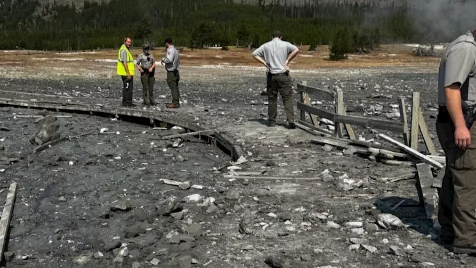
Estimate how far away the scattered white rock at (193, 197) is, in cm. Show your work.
Edges: (184, 200), (202, 196)
Physical span ≈ 25.0 cm
Apparent span = √((202 - 184)² + (200 - 196)²) = 18 px
Focal length ≈ 510 px
Depth = focal length · physical span / apparent span = 510 · 25.0 / 18 = 708.3 cm
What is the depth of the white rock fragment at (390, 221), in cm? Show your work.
Edges: (376, 221), (403, 223)
Physical span ≈ 29.0 cm
Apparent span = √((403 - 376)² + (223 - 221)²) = 27 px
Depth = focal length · physical span / apparent span = 510 · 29.0 / 27 = 547.8 cm
